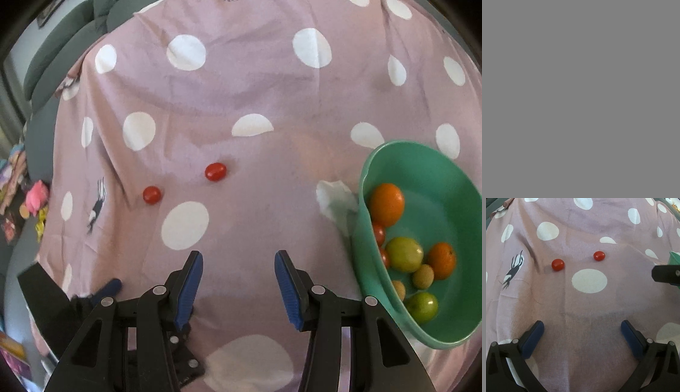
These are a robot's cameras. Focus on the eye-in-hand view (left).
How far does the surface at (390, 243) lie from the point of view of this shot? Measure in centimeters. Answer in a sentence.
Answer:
The depth of the surface at (390, 243) is 13.1 centimeters.
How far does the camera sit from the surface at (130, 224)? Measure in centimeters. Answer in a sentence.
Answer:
The scene depth at the surface at (130, 224) is 24.8 centimeters.
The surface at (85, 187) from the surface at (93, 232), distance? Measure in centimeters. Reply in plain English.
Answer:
Straight-line distance, the surface at (85, 187) to the surface at (93, 232): 15.7 centimeters.
